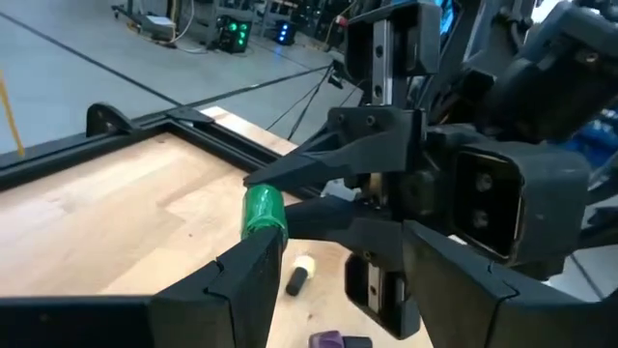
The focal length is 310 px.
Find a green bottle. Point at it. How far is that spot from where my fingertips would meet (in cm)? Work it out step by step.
Where the fingertips would meet: at (340, 232), depth ≈ 11.0 cm
Green bottle: at (263, 202), depth ≈ 11.9 cm
Ahead = object depth − fingertip depth = 11.9 − 11.0 = 0.9 cm
Right of the fingertips ≈ -2.8 cm
Down from the fingertips ≈ -1.0 cm
Straight-line distance = √(ahead² + right² + down²) = √(0.9² + (-2.8)² + (-1.0)²) = 3.1 cm
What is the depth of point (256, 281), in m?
0.073
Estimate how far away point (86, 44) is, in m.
2.858
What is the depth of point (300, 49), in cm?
570.0
